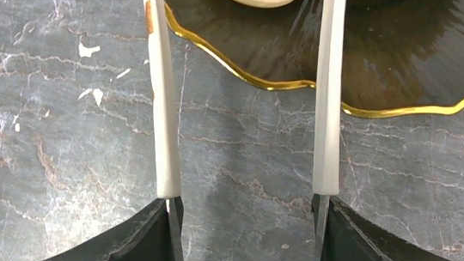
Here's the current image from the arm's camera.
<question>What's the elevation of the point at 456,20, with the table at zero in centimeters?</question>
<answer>2.1</answer>
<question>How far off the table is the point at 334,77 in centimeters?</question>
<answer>7.6</answer>
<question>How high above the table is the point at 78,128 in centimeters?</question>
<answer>0.0</answer>
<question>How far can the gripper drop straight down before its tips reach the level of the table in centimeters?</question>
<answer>4.0</answer>
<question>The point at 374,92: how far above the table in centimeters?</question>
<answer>3.4</answer>
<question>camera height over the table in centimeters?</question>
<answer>19.1</answer>
